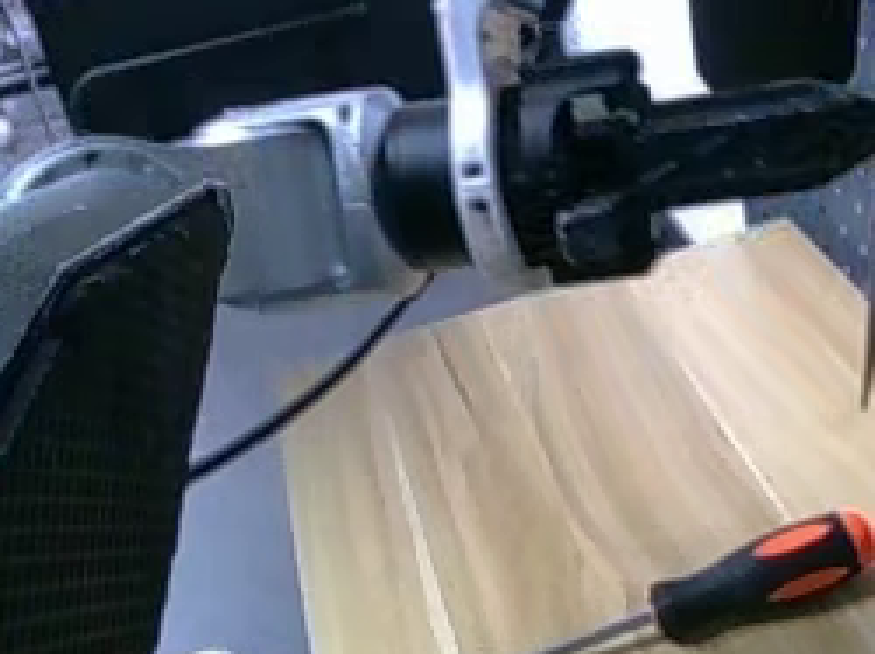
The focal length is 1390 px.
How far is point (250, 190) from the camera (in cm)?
38.3
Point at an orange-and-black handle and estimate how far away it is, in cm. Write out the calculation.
Location: (817, 554)
Endpoints: (660, 624), (872, 533)
Apparent size = √((872 − 660)² + (624 − 533)²) = 231 px
True size ≈ 8.4 cm
Distance from the camera = focal length × true size / apparent size = 1390 × 8.4 / 231 = 50.5 cm
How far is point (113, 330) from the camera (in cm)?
7.9
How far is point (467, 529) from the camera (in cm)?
58.0
